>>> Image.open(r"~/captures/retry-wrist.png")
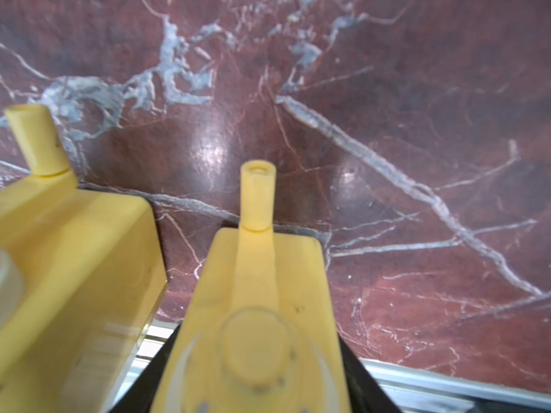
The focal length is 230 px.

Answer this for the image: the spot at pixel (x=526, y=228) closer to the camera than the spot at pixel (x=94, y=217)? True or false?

False.

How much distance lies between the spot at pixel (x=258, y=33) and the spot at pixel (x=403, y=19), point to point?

Best guess: 4.0 centimeters.

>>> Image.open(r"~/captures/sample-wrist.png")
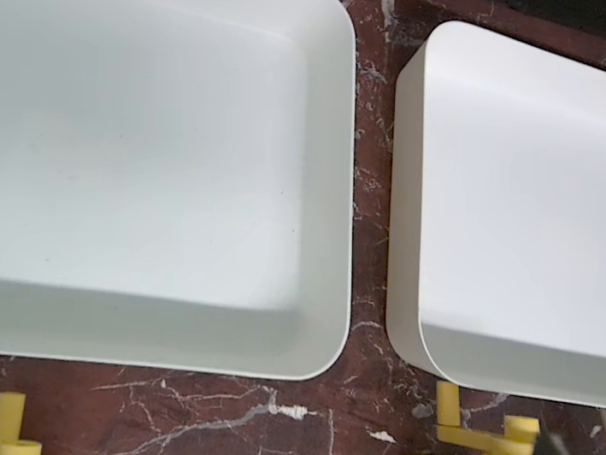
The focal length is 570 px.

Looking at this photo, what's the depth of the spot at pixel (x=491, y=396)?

I'd say 35.1 centimeters.

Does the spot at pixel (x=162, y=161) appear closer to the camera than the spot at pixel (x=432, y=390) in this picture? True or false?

True.

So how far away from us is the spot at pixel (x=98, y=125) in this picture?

The camera is 27.6 centimeters from the spot at pixel (x=98, y=125).

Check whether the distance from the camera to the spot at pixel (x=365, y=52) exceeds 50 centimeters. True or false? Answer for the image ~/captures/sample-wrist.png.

False.

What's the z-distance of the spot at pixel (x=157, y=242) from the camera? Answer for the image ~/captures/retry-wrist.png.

Close to 10.8 centimeters.

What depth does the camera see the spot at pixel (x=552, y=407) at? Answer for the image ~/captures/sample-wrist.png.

36.7 centimeters from the camera.

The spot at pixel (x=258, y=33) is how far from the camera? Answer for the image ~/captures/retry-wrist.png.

The camera is 6.9 centimeters from the spot at pixel (x=258, y=33).

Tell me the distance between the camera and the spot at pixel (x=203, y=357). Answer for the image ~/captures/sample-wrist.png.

Its depth is about 25.7 centimeters.

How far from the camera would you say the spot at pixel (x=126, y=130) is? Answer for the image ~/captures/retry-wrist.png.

It's about 8.4 centimeters away.

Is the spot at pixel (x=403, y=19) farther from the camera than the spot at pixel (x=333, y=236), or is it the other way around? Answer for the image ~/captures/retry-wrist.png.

The spot at pixel (x=333, y=236) is further away.

